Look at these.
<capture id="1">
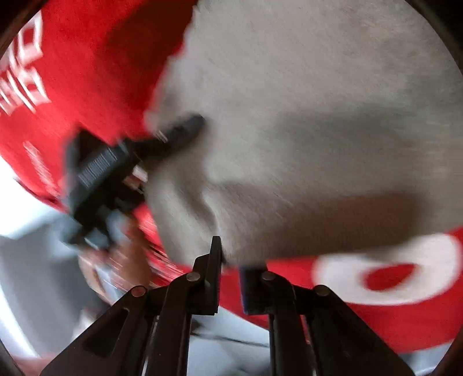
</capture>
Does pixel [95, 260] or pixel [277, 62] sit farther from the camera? Pixel [95, 260].
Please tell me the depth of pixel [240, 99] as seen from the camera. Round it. Approx. 12cm.
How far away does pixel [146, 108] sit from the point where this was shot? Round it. Approx. 28cm.
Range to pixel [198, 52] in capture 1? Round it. Approx. 13cm.
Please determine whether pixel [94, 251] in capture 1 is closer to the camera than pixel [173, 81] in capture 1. Yes.
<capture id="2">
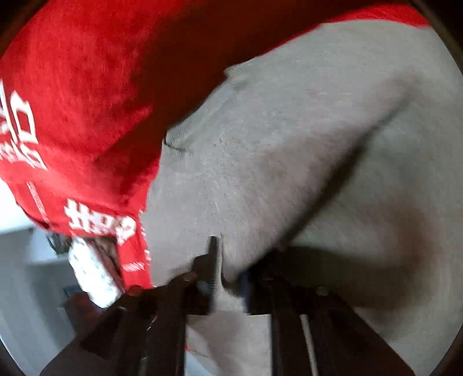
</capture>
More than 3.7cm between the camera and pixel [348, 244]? Yes.
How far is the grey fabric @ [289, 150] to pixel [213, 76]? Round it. Approx. 12cm.
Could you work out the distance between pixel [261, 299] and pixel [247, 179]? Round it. Approx. 9cm.
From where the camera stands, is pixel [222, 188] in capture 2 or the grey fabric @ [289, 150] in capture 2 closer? The grey fabric @ [289, 150] in capture 2.
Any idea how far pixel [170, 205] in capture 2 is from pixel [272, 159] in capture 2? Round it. Approx. 17cm.
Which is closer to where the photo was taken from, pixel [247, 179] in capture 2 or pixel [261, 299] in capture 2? Pixel [261, 299] in capture 2.
